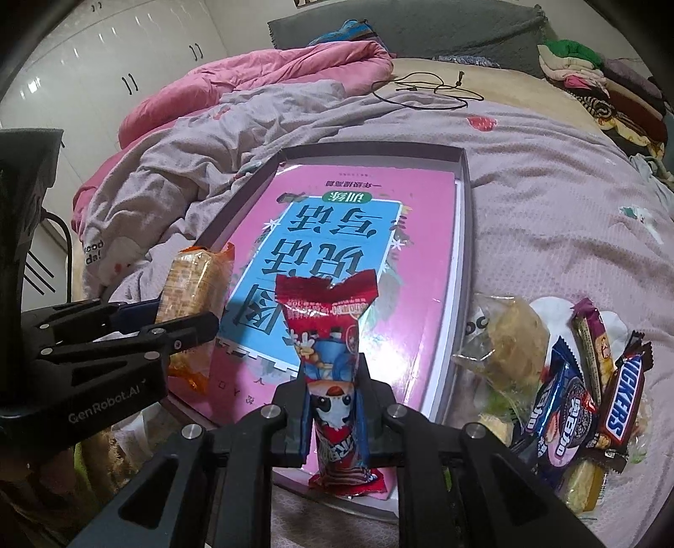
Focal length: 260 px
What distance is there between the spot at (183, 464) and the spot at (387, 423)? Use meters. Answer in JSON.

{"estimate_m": 0.062}

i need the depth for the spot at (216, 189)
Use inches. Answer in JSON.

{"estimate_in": 12.2}

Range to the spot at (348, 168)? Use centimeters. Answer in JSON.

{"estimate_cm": 26.8}

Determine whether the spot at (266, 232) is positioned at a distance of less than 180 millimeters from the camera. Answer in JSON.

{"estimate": false}

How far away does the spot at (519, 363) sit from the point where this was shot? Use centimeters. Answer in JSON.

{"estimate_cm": 9.6}

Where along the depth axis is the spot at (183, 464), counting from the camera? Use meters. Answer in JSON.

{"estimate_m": 0.048}

